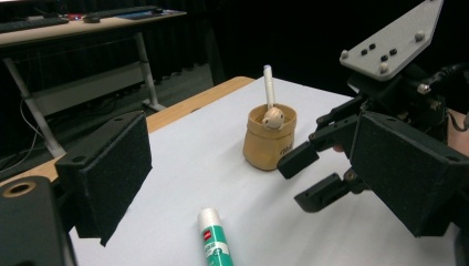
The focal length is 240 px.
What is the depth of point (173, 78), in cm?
261.0
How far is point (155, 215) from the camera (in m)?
0.311
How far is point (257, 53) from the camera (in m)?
1.415
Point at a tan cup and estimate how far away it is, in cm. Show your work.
Pixel: (268, 142)
Opposite edges: (246, 133), (293, 140)
Size in the image = √((293 - 246)² + (140 - 133)²) = 48 px
Actual size ≈ 7.2 cm
Depth = focal length × actual size / size in the image = 240 × 7.2 / 48 = 36.0 cm
